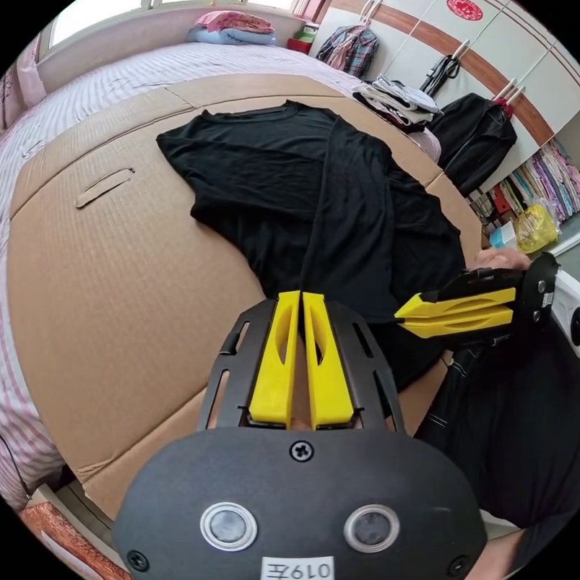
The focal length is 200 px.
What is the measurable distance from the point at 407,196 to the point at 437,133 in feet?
6.180

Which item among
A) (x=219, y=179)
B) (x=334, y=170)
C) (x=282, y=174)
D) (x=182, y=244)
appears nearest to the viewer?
(x=182, y=244)

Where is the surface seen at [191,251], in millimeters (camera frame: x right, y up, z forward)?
(-128, 50, 245)

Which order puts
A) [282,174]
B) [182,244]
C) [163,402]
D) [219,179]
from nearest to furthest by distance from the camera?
[163,402], [182,244], [219,179], [282,174]

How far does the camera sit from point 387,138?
0.559m

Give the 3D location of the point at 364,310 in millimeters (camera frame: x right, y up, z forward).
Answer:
(103, -28, 271)

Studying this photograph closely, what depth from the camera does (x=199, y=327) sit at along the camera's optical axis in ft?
0.709

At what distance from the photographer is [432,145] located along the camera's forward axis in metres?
0.848

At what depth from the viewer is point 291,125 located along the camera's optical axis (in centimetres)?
41.1

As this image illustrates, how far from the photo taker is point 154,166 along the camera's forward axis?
28.0 centimetres

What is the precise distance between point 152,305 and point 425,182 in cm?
74.5

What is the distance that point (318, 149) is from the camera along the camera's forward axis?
39.0 centimetres

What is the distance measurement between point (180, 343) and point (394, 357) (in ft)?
0.930

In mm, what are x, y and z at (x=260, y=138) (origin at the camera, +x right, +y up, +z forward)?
(-64, 316, 356)

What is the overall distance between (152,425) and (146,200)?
1.008 ft

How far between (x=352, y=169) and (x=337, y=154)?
6.3 cm

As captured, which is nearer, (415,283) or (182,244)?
(182,244)

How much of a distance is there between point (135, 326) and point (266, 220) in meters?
0.216

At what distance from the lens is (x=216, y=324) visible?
22.2 cm

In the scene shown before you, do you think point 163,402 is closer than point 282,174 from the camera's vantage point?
Yes

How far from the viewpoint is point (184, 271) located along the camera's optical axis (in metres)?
0.233

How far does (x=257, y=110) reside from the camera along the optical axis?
0.409 metres

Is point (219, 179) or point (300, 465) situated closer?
point (300, 465)
